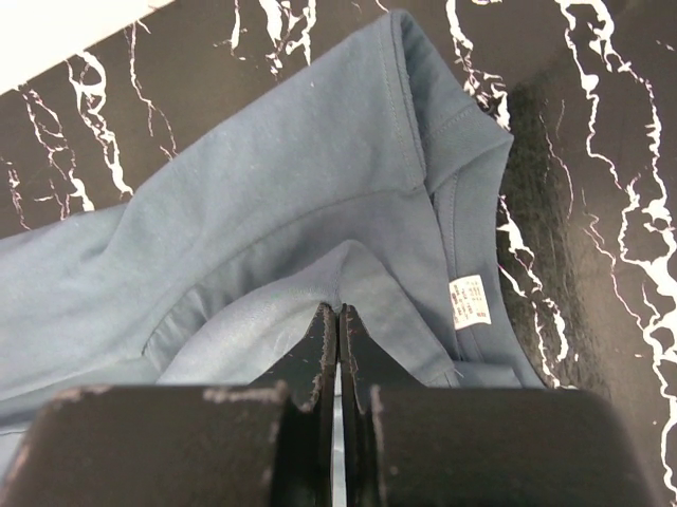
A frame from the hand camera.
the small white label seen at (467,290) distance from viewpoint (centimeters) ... 22.2
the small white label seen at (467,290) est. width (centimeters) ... 1.8
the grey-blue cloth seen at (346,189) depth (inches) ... 8.7
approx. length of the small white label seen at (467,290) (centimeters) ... 2.7
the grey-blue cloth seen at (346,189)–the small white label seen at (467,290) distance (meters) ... 0.084
